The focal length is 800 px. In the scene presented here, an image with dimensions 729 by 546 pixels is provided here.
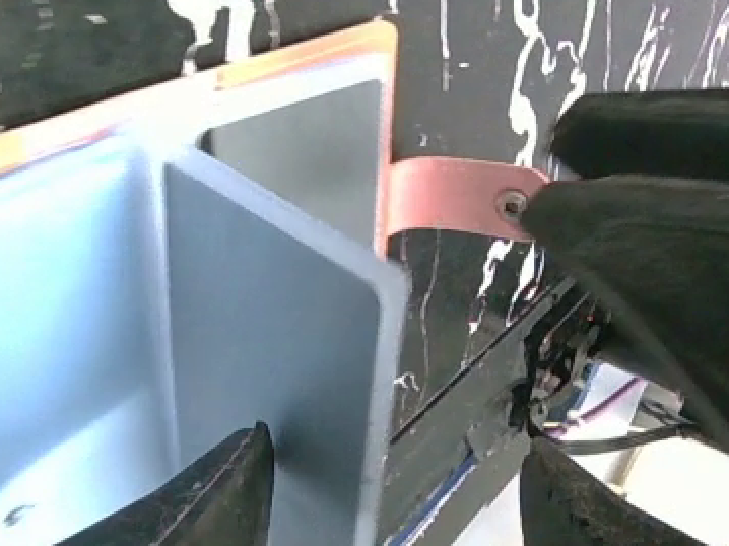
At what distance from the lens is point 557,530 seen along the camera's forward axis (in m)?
0.108

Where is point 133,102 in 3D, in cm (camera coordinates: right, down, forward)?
(-4.0, -2.9, 14.2)

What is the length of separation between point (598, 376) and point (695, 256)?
1.262ft

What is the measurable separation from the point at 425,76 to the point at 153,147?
3.95 inches

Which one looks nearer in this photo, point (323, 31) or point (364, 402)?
point (364, 402)

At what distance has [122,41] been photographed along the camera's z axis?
14.0 centimetres

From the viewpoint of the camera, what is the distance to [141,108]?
14.3cm

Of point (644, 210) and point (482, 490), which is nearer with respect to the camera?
point (644, 210)

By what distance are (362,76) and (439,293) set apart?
0.372ft

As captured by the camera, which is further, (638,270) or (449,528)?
(449,528)

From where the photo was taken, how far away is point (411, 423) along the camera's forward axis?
1.022 feet

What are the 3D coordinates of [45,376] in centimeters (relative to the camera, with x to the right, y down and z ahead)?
(-5.5, 1.8, 13.9)

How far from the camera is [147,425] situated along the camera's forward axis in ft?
0.546

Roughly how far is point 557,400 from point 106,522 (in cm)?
36.8

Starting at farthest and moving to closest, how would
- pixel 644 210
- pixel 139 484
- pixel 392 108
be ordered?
pixel 392 108 > pixel 139 484 > pixel 644 210

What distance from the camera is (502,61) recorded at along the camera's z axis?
25.8 centimetres

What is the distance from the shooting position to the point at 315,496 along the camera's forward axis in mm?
141

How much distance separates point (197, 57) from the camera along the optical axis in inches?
6.07

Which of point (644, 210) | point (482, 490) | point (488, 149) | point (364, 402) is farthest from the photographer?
point (482, 490)

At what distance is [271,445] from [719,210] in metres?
0.090

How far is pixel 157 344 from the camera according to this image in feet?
0.525

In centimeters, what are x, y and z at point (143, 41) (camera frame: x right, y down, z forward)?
(-3.8, -4.0, 14.3)

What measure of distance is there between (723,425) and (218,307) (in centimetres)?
10.1
